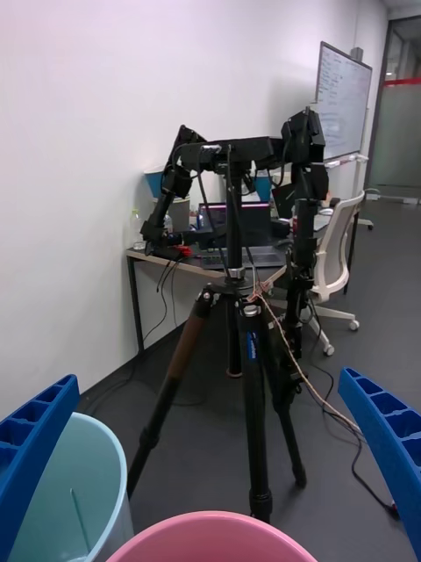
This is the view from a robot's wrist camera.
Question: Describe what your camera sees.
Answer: A tripod holding black jointed arms stands on a dark floor in a room with white walls, with a desk, a laptop and a white office chair behind it. Two open containers, one light blue and one pink, are in the foreground between blue gripper fingers. A whiteboard hangs on the wall farther back.

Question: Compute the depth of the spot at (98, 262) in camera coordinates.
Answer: 1.69m

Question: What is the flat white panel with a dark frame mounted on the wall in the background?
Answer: It is a whiteboard with writing on it.

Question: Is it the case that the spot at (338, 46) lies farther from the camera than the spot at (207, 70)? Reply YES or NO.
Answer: YES

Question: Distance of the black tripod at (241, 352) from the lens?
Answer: 0.73m

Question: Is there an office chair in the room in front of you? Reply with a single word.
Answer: Yes

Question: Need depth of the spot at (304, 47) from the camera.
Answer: 3.01m

